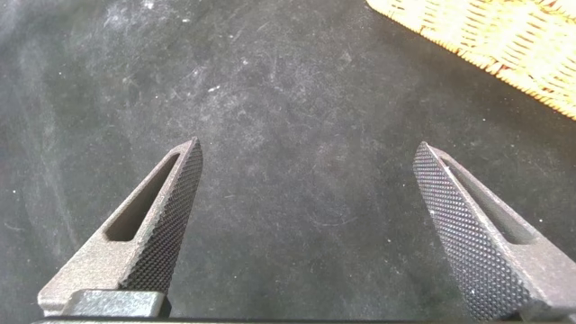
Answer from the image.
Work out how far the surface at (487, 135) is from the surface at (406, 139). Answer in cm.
5.0 cm.
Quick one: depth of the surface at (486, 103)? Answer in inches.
7.7 in.
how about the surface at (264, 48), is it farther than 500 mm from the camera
No.
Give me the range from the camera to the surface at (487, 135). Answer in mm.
189 mm.
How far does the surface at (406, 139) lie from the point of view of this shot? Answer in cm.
20.4 cm.
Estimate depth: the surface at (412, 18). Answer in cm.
21.8 cm.
